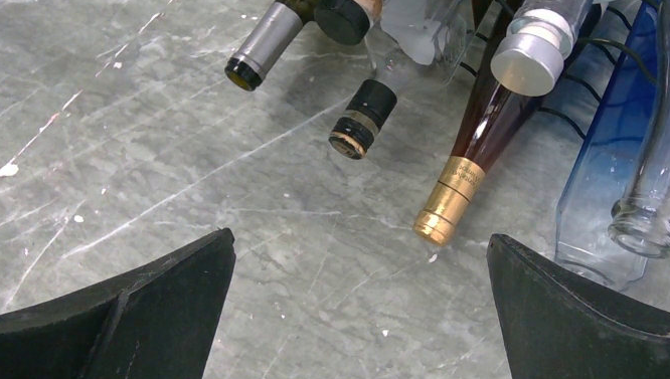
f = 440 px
In terms of depth, which comes first from the camera: pixel 379,348 or pixel 6,230?
=> I'd say pixel 379,348.
Could you estimate how far pixel 103,277 is from the camera?
=> 36.3 centimetres from the camera.
Looking at this photo, is pixel 441,338 or pixel 65,63 farther from where the picture was taken?
=> That would be pixel 65,63.
Depth to pixel 323,263, please.
=> Looks like 34.8 centimetres.
i need the depth for pixel 250,237
=> Around 35.9 centimetres.
